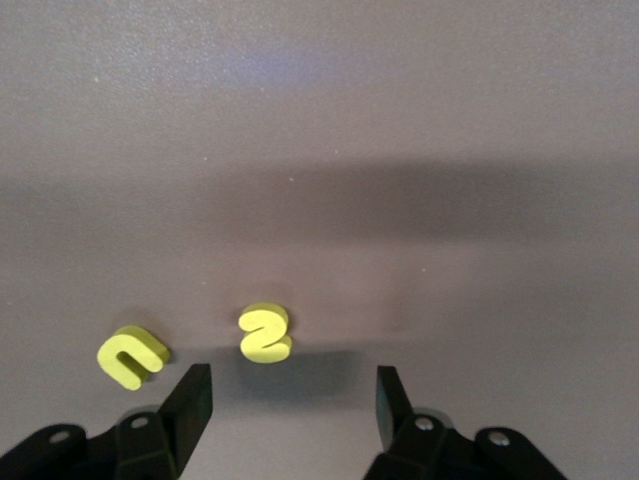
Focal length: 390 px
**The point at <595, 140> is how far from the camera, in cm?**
13.9 cm

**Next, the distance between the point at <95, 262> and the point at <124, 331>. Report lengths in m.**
0.031 m

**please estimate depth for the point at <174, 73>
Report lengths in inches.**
5.3 in

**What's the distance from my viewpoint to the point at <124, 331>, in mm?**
163 mm

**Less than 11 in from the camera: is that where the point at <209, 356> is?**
Yes

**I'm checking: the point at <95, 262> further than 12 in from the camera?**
No

